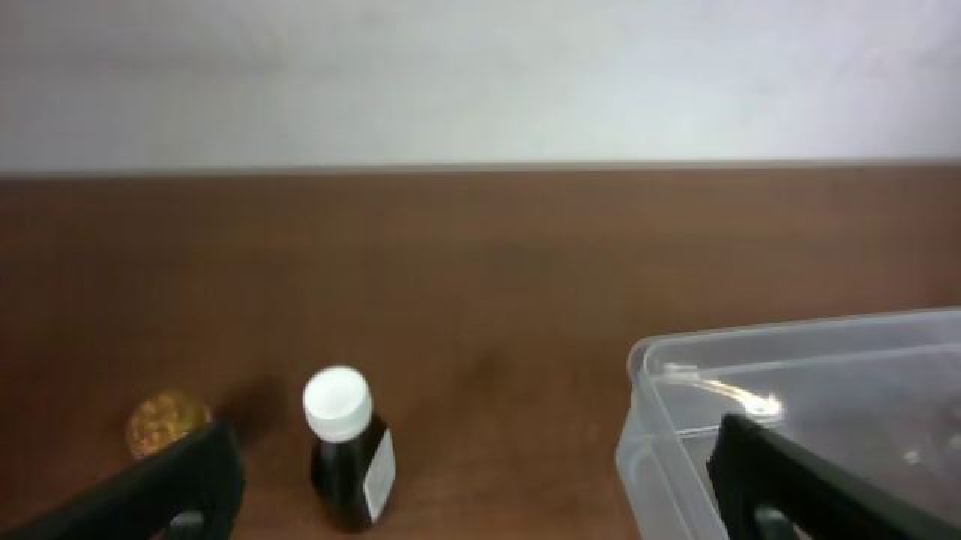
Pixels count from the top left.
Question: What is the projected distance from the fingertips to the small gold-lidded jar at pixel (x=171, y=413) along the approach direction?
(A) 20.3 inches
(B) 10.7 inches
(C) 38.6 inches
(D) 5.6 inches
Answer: D

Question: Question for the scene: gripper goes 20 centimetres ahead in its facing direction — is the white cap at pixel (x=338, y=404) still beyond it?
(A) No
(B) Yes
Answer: A

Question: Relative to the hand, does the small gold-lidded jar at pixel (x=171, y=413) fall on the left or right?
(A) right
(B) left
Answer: B

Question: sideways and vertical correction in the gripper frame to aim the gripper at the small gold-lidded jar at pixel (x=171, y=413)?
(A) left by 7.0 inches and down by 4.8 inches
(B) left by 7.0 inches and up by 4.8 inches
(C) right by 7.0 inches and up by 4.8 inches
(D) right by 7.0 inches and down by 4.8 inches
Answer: A

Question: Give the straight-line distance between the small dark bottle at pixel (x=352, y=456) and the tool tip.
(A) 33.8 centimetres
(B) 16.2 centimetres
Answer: B

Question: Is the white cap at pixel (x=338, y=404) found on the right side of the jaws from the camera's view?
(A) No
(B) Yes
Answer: A

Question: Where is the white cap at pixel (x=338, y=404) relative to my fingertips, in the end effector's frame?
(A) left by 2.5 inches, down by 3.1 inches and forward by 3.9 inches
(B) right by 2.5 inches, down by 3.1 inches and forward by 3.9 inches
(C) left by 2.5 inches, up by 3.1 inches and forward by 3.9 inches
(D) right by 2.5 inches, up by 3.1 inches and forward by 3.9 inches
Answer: A

